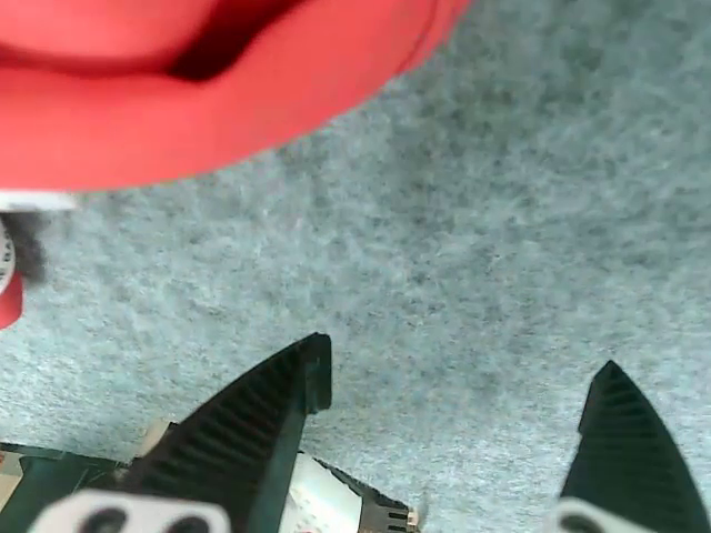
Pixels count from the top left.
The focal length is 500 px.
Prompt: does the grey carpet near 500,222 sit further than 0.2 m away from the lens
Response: No

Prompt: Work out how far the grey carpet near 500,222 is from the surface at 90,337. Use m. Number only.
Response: 0.156

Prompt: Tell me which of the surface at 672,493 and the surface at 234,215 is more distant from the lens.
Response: surface at 234,215

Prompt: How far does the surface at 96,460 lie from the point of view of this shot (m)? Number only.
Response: 0.274

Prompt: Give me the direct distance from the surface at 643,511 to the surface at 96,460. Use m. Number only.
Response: 0.282

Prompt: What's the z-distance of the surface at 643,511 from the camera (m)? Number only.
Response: 0.077

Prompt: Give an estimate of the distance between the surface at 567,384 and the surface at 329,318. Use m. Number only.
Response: 0.082

